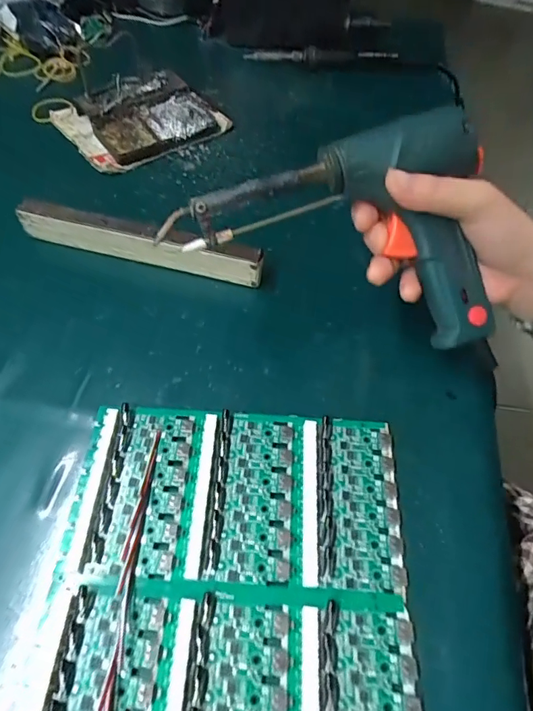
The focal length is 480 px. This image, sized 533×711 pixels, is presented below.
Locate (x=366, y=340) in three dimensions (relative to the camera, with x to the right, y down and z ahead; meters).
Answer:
(0.074, -0.011, 0.357)

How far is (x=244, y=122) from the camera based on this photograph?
492 millimetres

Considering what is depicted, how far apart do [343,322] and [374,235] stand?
0.080 metres

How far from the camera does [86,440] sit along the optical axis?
30.2 centimetres

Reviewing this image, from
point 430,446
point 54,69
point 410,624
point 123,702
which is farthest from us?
point 54,69

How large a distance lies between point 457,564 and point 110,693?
193 millimetres

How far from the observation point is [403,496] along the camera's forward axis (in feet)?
0.949

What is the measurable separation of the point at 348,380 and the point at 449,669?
17.4cm

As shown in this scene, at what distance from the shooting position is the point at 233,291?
377 millimetres

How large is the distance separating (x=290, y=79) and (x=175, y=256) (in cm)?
30.9

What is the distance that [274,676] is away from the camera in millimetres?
234

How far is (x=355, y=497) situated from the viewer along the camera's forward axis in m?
0.287

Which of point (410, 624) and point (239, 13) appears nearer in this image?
point (410, 624)

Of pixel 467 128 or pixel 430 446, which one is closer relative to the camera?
pixel 467 128

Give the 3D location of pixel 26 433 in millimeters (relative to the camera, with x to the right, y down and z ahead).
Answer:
(-152, 49, 304)

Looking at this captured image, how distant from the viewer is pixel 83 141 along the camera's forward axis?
0.466 m

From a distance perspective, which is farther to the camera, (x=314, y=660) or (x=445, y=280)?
(x=445, y=280)

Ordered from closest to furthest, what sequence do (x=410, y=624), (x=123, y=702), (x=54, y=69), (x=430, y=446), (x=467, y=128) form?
(x=123, y=702) → (x=410, y=624) → (x=467, y=128) → (x=430, y=446) → (x=54, y=69)

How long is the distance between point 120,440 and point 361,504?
0.497ft

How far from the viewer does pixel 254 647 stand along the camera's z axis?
24.1cm

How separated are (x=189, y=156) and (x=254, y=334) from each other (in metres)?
0.219

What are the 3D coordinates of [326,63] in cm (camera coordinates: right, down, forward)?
(6.9, -33.2, 54.6)

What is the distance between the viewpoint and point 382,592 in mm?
258
